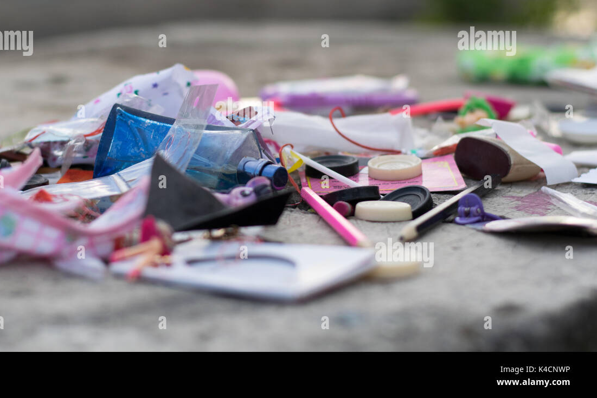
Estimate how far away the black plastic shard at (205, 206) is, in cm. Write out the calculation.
Endpoints: (148, 187), (276, 223)
True size: about 5.3 cm
Size in the image = sqrt((276 - 148)^2 + (223 - 187)^2) = 133 px
Focal length: about 1510 px
Distance = focal length * true size / size in the image = 1510 * 5.3 / 133 = 60.2 cm
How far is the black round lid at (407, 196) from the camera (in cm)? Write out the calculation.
Endpoints: (381, 199), (433, 206)
True size: about 2.3 cm
Size in the image = sqrt((433 - 381)^2 + (206 - 199)^2) = 52 px
Distance = focal length * true size / size in the image = 1510 * 2.3 / 52 = 66.8 cm
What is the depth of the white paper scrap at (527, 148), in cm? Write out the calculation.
Endpoints: (497, 119), (569, 181)
True size: about 4.4 cm
Size in the image = sqrt((569 - 497)^2 + (181 - 119)^2) = 95 px
Distance = focal length * true size / size in the image = 1510 * 4.4 / 95 = 69.9 cm
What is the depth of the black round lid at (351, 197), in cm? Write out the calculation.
Endpoints: (321, 197), (379, 190)
True size: about 2.5 cm
Size in the image = sqrt((379 - 321)^2 + (197 - 190)^2) = 58 px
Distance = focal length * true size / size in the image = 1510 * 2.5 / 58 = 65.1 cm
